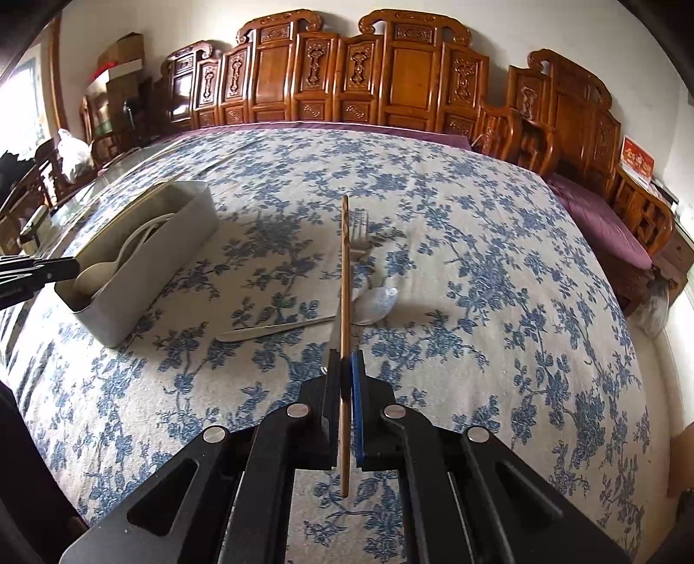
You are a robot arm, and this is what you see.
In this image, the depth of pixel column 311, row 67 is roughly 37.6 inches.
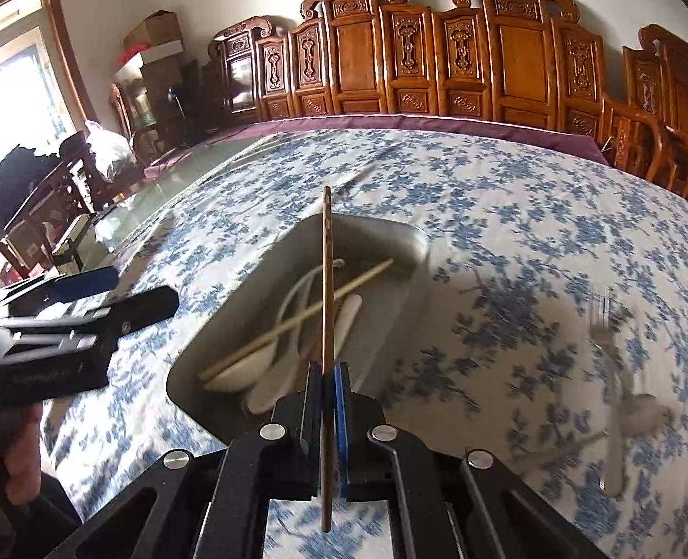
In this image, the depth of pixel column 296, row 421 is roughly 3.3 inches.
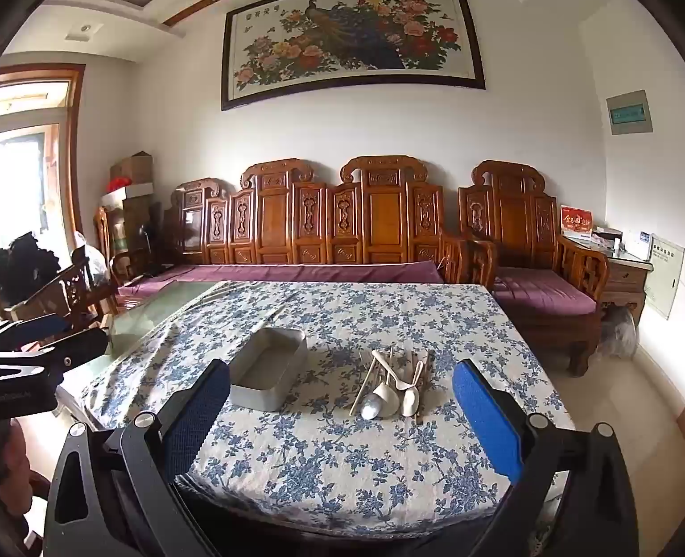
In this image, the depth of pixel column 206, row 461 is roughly 12.5 inches.
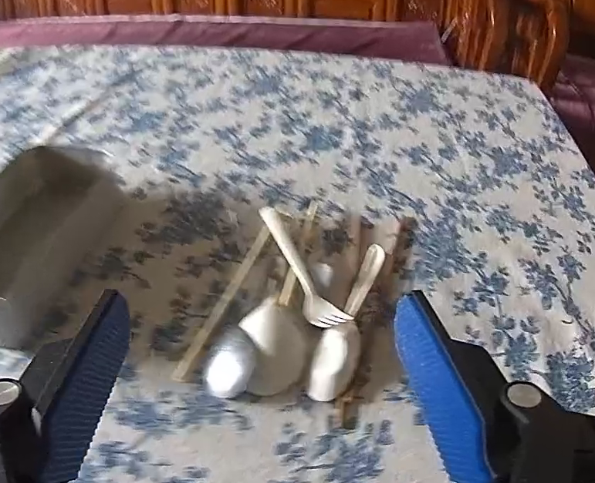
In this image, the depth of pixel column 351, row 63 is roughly 29.3 inches.
